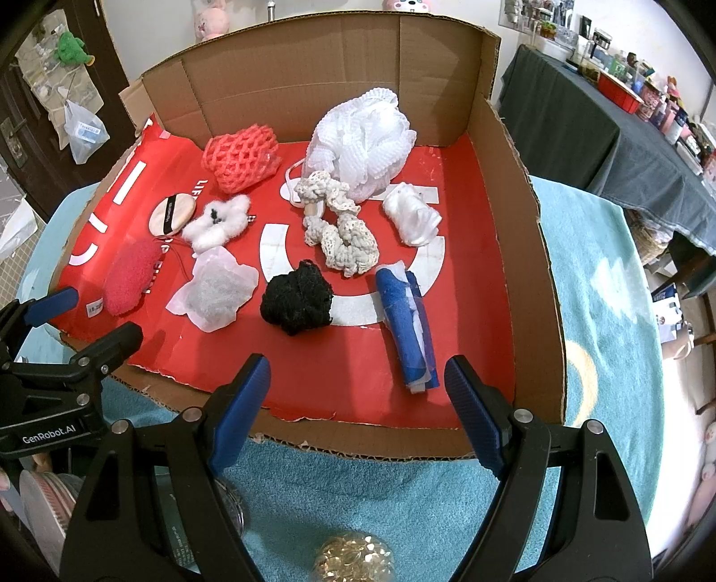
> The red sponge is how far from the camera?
167 mm
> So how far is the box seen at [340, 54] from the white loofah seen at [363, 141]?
98 mm
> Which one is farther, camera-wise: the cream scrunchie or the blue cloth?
the cream scrunchie
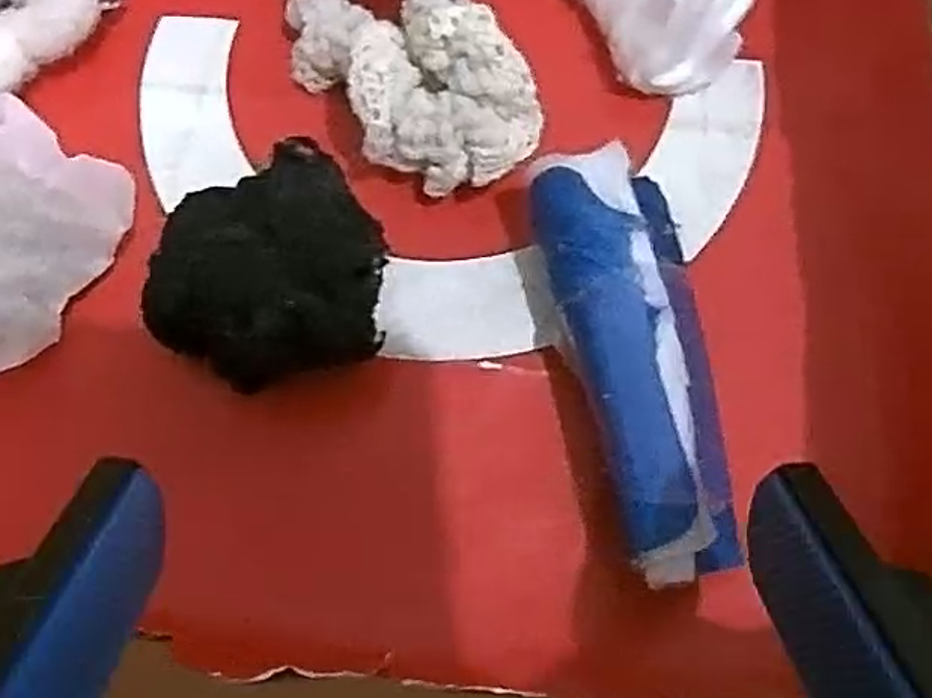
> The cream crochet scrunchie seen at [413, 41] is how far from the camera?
173 mm
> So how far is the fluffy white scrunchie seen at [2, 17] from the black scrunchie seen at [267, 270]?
98 mm
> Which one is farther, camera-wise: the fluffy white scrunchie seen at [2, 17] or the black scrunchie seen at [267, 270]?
the fluffy white scrunchie
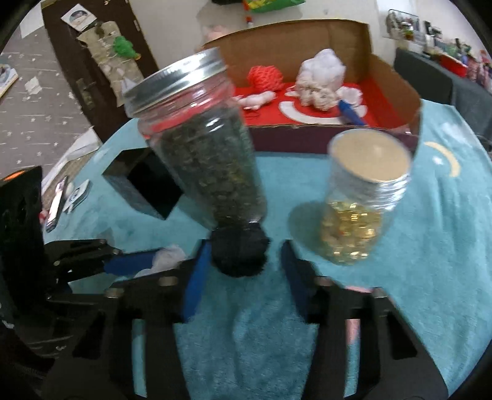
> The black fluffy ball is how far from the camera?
109 mm
